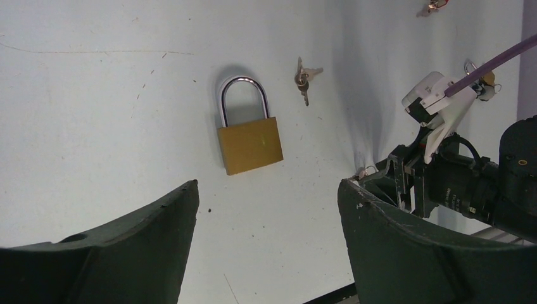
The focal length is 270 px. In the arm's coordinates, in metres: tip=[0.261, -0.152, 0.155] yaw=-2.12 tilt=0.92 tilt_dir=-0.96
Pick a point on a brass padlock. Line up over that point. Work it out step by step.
Brass padlock: pixel (251, 145)
Where the gripper would land: (201, 163)
Error right in the picture ≈ 0.047 m
Error up in the picture ≈ 0.018 m
Picture right, in the arm's axes = (cos(yaw), sin(yaw)) = (cos(-2.12), sin(-2.12)) = (-0.522, -0.853)
Picture up, in the arm's axes = (-sin(yaw), cos(yaw)) = (0.853, -0.522)
Move = error right · picture right + error up · picture up = 0.047 · (-0.522, -0.853) + 0.018 · (0.853, -0.522) = (-0.009, -0.049) m
Target = tip + move = (0.261, -0.152) + (-0.009, -0.049) = (0.252, -0.201) m
Distance to move = √((-0.009)² + (-0.049)²) = 0.050 m
Lined up before moving (within 0.02 m)? 0.050 ≥ 0.02, so no
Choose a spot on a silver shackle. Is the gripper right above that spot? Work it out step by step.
Silver shackle: pixel (233, 79)
Where the gripper would land: (201, 163)
Error right in the picture ≈ 0.034 m
Error up in the picture ≈ 0.089 m
Picture right, in the arm's axes = (cos(yaw), sin(yaw)) = (cos(-2.12), sin(-2.12)) = (-0.522, -0.853)
Picture up, in the arm's axes = (-sin(yaw), cos(yaw)) = (0.853, -0.522)
Move = error right · picture right + error up · picture up = 0.034 · (-0.522, -0.853) + 0.089 · (0.853, -0.522) = (0.058, -0.075) m
Target = tip + move = (0.261, -0.152) + (0.058, -0.075) = (0.319, -0.227) m
Distance to move = √(0.058² + (-0.075)²) = 0.095 m
Lined up (within 0.02 m)? 0.095 ≥ 0.02, so no
